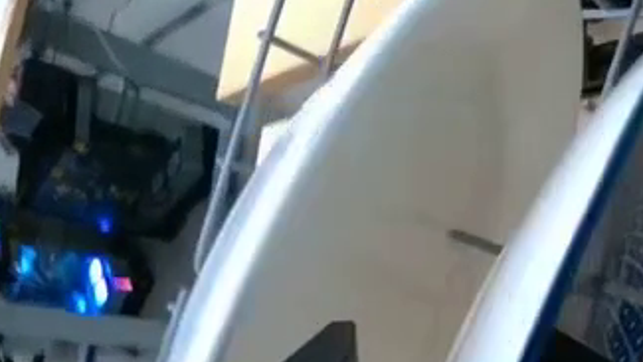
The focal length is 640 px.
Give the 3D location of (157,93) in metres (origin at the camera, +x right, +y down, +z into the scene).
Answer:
(-0.508, -0.268, 2.099)

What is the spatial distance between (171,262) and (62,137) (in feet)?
1.761

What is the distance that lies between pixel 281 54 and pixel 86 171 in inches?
64.60

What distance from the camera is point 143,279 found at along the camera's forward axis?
7.699 feet

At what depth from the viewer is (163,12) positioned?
2.985 metres

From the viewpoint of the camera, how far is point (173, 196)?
7.055ft

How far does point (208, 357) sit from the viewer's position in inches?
3.51

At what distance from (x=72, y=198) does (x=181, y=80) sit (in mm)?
559

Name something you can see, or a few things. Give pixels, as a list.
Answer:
- plain white plate (382,179)
- blue-edged white plate (618,179)

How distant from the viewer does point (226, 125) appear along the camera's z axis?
215.5cm

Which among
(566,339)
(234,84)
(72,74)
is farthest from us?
(72,74)

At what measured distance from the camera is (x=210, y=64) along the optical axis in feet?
7.964

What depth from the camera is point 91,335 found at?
70.93 inches

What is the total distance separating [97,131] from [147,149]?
0.154 metres

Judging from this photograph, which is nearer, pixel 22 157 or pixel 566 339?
pixel 566 339

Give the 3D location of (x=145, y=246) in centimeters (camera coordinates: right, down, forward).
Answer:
(-64.5, 24.7, 243.4)

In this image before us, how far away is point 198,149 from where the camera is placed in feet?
6.921
